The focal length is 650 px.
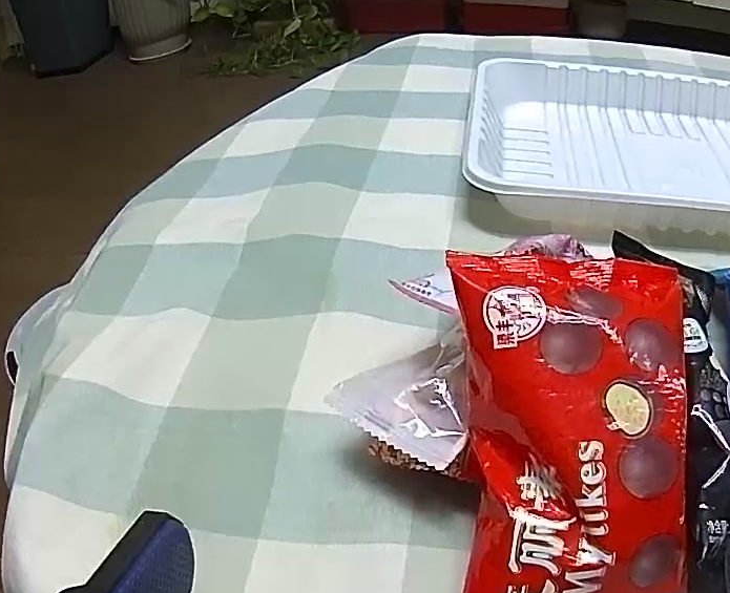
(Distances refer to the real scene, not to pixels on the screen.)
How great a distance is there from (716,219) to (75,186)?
5.169ft

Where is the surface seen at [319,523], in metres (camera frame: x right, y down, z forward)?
(-0.018, 0.082, 0.228)

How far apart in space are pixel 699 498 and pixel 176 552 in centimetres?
16.4

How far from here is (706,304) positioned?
26.4cm

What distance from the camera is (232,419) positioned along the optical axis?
0.270 m

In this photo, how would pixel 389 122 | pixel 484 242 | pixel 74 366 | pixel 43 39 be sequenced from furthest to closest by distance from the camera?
pixel 43 39 → pixel 389 122 → pixel 484 242 → pixel 74 366

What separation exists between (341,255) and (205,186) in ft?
0.441

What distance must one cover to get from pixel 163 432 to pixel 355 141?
0.261m

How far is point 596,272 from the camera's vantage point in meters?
0.212

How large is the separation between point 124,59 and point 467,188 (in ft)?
7.503

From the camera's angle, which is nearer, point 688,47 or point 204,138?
point 204,138

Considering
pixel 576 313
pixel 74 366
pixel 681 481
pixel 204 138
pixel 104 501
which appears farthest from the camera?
pixel 204 138

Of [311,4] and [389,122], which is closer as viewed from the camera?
[389,122]

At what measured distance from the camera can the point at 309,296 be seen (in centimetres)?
32.4

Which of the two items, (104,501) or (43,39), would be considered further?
(43,39)

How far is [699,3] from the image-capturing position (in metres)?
1.634

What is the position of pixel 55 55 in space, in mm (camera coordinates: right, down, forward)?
(-1215, -929, 2178)

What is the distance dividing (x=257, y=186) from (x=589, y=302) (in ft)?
0.867

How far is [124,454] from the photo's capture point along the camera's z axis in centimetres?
25.8

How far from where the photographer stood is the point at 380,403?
23.8cm

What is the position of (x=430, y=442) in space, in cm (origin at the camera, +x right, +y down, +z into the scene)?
(2.2, 5.1, 22.4)

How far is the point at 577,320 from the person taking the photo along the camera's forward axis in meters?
0.202

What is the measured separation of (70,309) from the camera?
33.7 centimetres
